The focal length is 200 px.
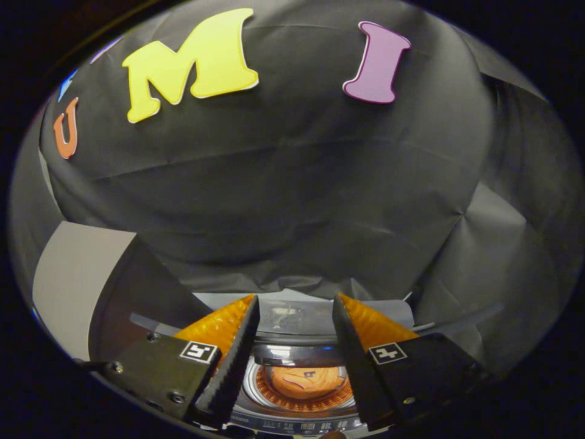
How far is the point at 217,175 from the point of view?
46.2 cm

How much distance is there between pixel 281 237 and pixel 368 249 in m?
0.329

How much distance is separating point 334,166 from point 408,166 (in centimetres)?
20.2

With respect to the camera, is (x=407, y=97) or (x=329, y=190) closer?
(x=407, y=97)

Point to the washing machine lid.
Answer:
(301, 314)

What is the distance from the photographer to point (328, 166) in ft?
1.541

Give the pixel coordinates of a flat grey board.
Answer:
(70, 280)

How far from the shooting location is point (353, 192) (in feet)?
1.756

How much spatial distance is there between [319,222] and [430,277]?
1.525 ft

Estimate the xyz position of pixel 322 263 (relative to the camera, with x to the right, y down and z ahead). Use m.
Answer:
(0.126, 0.218, 0.821)

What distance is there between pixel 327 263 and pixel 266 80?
77.8 cm

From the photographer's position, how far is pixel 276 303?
0.339m

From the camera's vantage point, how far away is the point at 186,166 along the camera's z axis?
430 mm

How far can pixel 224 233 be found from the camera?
2.099 feet

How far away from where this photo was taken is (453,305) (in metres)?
0.403

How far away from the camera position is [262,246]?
2.340 ft

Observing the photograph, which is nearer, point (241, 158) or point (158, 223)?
point (241, 158)

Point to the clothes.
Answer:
[308,381]

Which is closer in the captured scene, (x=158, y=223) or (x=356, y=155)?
(x=356, y=155)

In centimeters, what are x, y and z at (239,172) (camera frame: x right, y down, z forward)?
(-13.3, -13.2, 46.3)
